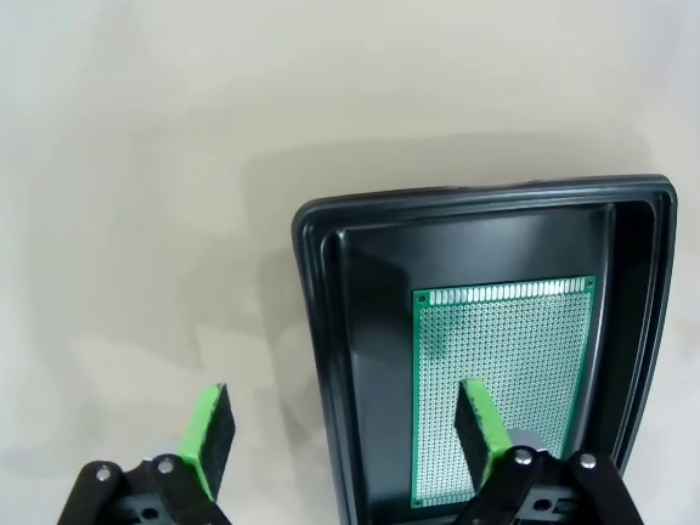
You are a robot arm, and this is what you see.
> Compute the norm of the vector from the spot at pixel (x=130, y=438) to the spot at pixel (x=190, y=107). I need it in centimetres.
15.6cm
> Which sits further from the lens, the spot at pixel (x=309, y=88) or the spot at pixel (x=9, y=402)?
the spot at pixel (x=9, y=402)
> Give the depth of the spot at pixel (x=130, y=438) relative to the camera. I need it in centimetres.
18.4cm
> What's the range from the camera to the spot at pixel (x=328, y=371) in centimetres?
13.8cm
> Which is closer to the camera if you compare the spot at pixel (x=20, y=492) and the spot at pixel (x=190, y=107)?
the spot at pixel (x=190, y=107)
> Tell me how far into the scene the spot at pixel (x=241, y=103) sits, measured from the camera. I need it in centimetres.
14.4cm
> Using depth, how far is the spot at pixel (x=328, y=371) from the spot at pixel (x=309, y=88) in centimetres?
9.6cm
